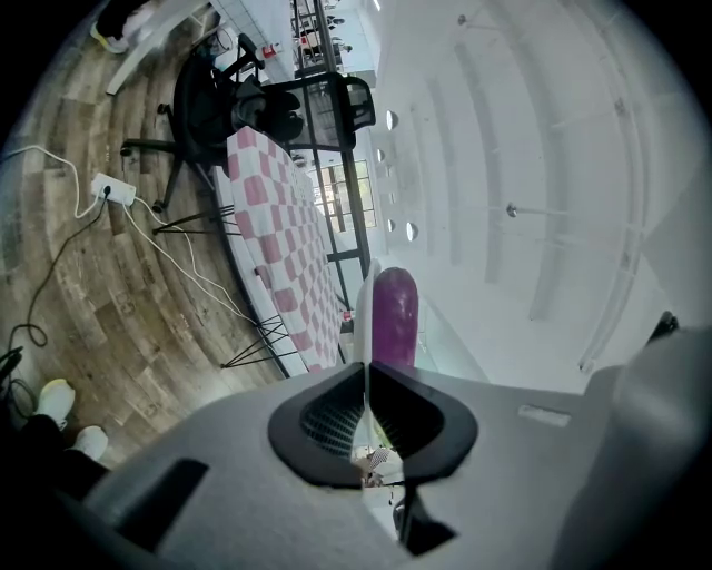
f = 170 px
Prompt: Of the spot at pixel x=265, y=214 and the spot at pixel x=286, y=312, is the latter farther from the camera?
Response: yes

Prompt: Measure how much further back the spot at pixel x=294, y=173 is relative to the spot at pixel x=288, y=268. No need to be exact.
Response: It's 0.13 metres farther away.

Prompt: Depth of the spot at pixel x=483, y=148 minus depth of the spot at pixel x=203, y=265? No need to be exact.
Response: 1.60 metres behind.

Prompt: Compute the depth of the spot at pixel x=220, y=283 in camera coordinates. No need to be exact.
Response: 1.03 metres.

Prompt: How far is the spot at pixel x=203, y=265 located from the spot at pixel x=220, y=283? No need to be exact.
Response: 0.19 metres or so.

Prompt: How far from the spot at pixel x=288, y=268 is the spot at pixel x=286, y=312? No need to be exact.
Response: Somewhere around 0.16 metres.

